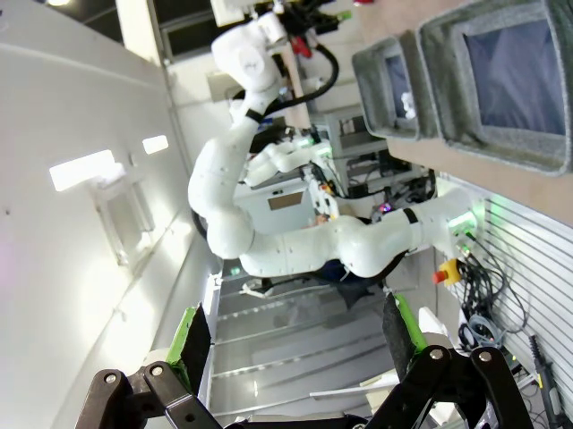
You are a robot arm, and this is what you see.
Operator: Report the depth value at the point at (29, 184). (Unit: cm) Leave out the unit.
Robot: 160.3
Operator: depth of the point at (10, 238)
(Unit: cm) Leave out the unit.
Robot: 134.7
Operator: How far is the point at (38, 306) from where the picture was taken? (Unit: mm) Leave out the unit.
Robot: 1464
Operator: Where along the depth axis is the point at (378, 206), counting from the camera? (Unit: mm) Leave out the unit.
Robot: 2714
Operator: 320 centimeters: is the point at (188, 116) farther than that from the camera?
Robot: yes
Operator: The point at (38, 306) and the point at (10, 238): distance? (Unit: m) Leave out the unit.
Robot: 0.424
